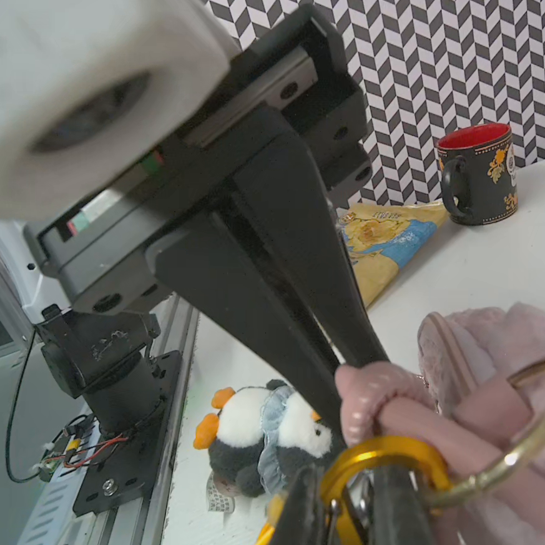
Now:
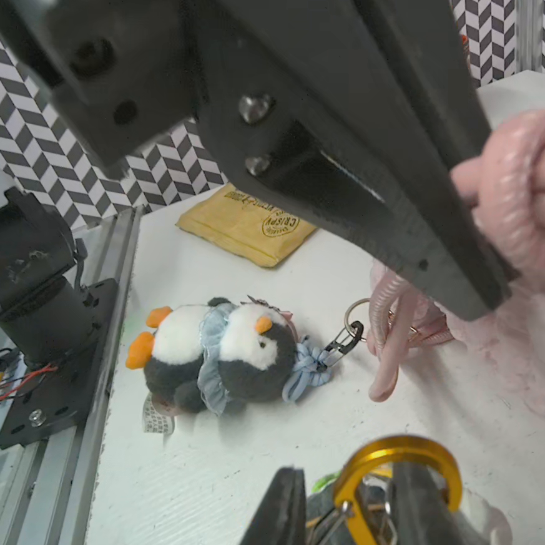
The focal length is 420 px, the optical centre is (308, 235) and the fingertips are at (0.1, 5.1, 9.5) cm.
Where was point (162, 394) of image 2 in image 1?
[224, 474]
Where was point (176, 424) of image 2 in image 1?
[236, 504]
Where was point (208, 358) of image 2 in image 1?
[268, 443]
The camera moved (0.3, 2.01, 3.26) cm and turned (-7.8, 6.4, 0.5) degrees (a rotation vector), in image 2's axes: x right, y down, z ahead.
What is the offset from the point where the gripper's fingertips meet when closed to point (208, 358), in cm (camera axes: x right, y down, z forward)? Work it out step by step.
In image 1: (268, 443)
Lens distortion: small, but non-square pixels can throw off triangulation
Depth by eye ≈ 27.0 cm
Right of the camera ≈ -6.5 cm
Down from the camera ≈ 7.4 cm
Offset = (right, down, depth) − fingertips = (-6.5, 7.4, 27.0) − (0.1, 5.1, 9.5) = (-6.6, 2.3, 17.5) cm
Would the fingertips close on that exact spot? no
